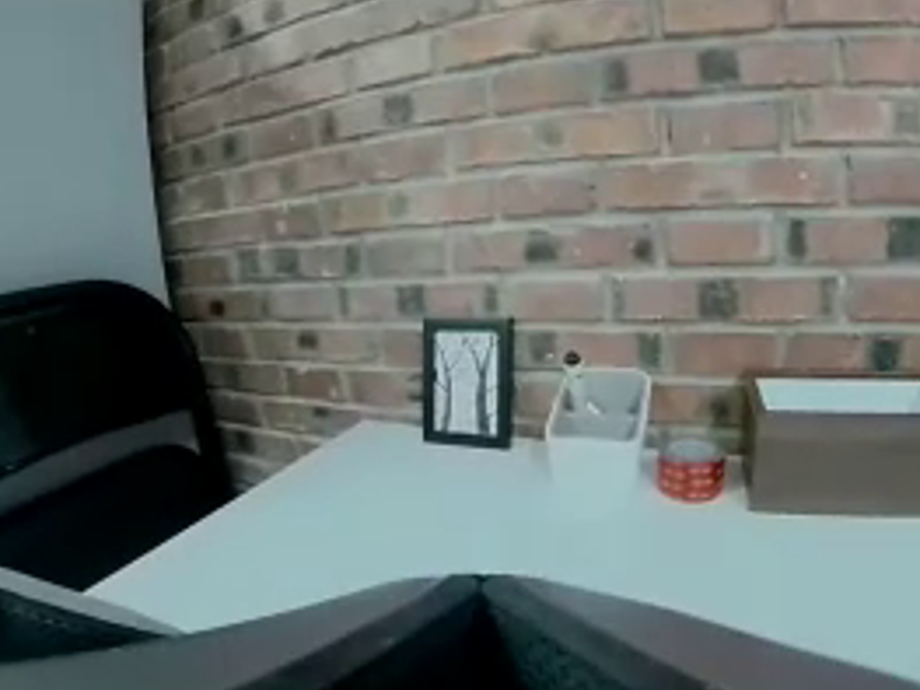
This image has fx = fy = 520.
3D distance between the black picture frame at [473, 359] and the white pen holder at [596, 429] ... 0.170 metres.
